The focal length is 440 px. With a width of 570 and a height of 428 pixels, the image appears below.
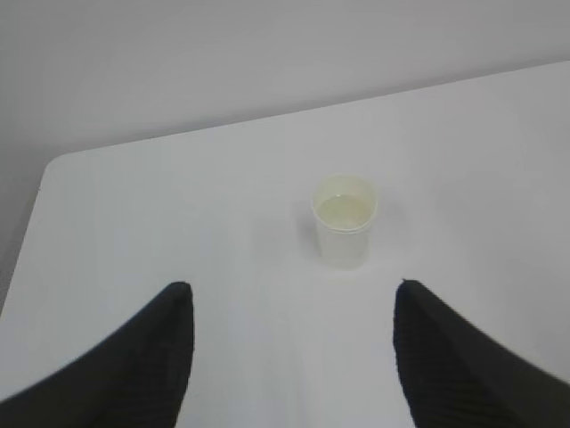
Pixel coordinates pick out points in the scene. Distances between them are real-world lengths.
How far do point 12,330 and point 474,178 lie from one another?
0.560 meters

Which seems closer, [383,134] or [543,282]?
[543,282]

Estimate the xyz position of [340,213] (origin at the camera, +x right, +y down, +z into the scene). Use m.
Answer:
(0.060, 0.015, 0.468)

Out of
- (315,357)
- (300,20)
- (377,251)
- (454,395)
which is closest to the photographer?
(454,395)

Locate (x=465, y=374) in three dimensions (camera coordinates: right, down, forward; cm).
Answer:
(3.3, 3.2, 8.0)

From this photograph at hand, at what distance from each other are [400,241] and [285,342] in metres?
0.175

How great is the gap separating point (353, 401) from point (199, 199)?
1.023ft

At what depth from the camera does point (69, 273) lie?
51.4cm

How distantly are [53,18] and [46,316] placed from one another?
13.74 inches

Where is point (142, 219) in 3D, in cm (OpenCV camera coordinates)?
(-18.2, 2.6, 56.0)

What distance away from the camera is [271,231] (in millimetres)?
528

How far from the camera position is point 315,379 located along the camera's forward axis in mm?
404

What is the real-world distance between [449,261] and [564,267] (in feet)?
0.372

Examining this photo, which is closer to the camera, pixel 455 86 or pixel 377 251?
pixel 377 251

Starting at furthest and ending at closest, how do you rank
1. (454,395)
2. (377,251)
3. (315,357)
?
(377,251) > (315,357) > (454,395)

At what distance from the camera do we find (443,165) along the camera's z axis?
57.6 centimetres

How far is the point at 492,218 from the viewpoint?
510 millimetres

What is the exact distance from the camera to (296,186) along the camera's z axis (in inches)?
22.64

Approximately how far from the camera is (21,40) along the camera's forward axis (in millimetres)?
548

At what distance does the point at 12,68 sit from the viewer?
57.2cm

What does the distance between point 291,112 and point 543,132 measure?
0.360 meters

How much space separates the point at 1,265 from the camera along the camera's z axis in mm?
647

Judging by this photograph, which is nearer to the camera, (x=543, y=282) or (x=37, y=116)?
(x=543, y=282)
